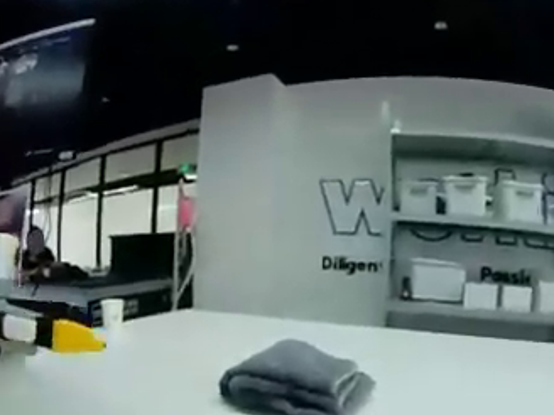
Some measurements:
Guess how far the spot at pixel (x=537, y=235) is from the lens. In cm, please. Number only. 229.9
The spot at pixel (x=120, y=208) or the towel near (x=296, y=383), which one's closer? towel near (x=296, y=383)
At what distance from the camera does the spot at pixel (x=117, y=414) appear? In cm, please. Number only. 39.5
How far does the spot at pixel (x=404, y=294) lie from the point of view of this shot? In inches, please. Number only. 91.7
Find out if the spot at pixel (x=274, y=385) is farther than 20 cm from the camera Yes.
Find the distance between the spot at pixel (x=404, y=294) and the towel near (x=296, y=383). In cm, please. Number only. 212.2
